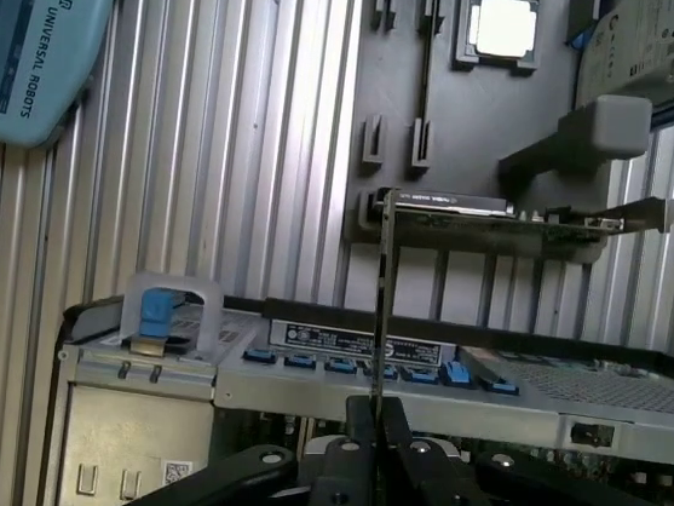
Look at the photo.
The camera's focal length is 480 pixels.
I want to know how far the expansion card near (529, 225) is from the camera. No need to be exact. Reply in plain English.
The camera's distance to the expansion card near (529, 225) comes out to 31 centimeters.
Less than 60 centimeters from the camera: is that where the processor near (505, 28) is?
yes
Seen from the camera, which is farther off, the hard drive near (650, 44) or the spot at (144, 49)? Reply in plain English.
Given the hard drive near (650, 44) and the spot at (144, 49), the farther one from the lens is the spot at (144, 49).
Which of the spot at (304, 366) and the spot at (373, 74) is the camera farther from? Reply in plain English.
Of the spot at (304, 366) and the spot at (373, 74), the camera is farther from the spot at (373, 74).
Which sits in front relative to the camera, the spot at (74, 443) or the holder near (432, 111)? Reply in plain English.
Of the spot at (74, 443) and the holder near (432, 111), the one in front from the camera's view is the spot at (74, 443).
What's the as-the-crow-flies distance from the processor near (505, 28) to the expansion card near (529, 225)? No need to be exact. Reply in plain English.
distance from the processor near (505, 28) to the expansion card near (529, 225) is roughly 16 centimeters
